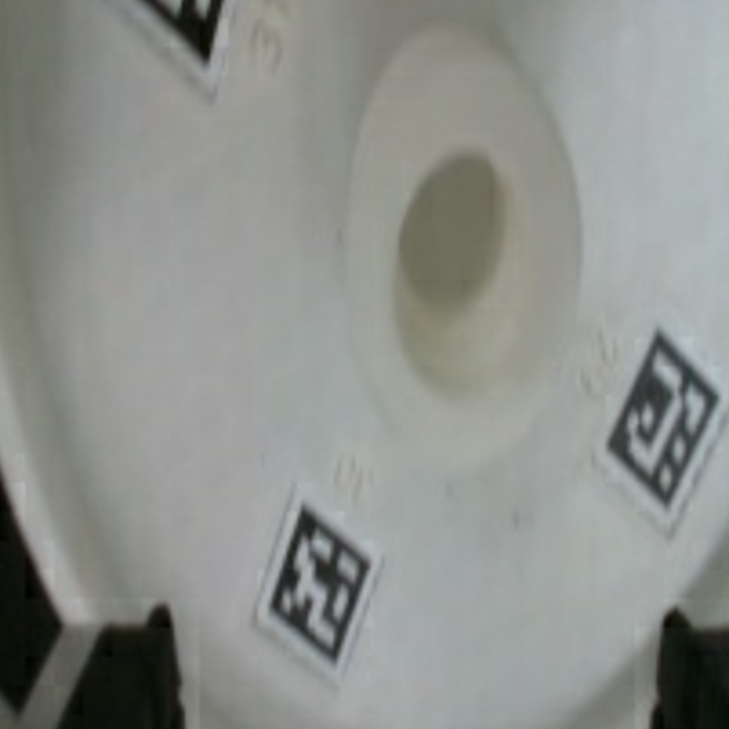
How far does the camera sit from the spot at pixel <223, 5>? No need to be exact.
Answer:
The spot at pixel <223, 5> is at a depth of 12cm.
Compare the depth of the spot at pixel <172, 41> and the spot at pixel <542, 545>; which is closer to the camera?
Answer:
In this photo, of the spot at pixel <172, 41> and the spot at pixel <542, 545>, the one closer to the camera is the spot at pixel <172, 41>.
Distance of the spot at pixel <85, 106> from the lens? No need to be exact.
Answer:
The distance between the lens and the spot at pixel <85, 106> is 12cm.
So how far away from us is the spot at pixel <563, 5> in this picture? No need to be exact.
Answer:
The spot at pixel <563, 5> is at a depth of 12cm.
Camera-to-spot at pixel <585, 165> range? No need to be exact.
Answer:
The spot at pixel <585, 165> lies at roughly 13cm from the camera.
Say how far the spot at pixel <172, 41> is from the spot at pixel <542, 545>. No need to be exact.
Answer:
Taking depth into account, the spot at pixel <172, 41> and the spot at pixel <542, 545> are 11cm apart.
